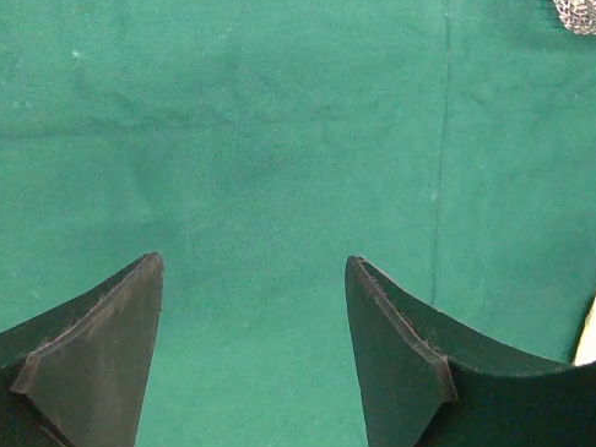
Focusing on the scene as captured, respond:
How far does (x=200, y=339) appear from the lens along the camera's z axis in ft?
0.811

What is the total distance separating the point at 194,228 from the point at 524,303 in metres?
0.226

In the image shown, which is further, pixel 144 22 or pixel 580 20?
pixel 580 20

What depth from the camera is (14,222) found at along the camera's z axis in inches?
7.89

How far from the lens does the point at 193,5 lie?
0.666 ft

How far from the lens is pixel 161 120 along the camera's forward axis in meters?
0.211

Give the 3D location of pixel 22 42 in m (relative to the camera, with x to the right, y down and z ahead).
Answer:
(-0.110, -0.073, 0.183)

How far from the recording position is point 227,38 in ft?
0.696

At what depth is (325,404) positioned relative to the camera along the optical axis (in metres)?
0.288

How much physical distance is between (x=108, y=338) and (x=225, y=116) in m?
0.142

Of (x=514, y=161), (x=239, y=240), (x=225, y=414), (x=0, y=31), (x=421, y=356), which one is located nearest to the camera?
(x=421, y=356)

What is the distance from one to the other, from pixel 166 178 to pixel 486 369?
0.592 feet

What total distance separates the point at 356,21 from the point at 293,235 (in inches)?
4.37

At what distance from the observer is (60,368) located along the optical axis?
7.8 cm

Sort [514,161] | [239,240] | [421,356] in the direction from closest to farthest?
[421,356], [239,240], [514,161]

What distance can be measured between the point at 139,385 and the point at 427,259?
0.661 ft

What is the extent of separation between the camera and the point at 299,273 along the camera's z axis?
0.846 feet

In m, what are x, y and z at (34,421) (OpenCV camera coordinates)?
(-0.039, 0.030, 0.070)

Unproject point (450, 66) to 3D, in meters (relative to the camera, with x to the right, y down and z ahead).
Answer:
(0.082, -0.084, 0.257)

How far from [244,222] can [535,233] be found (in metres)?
0.192

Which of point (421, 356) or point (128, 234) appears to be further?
point (128, 234)

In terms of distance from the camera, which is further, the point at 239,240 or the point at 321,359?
the point at 321,359

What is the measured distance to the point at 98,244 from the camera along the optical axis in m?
0.216
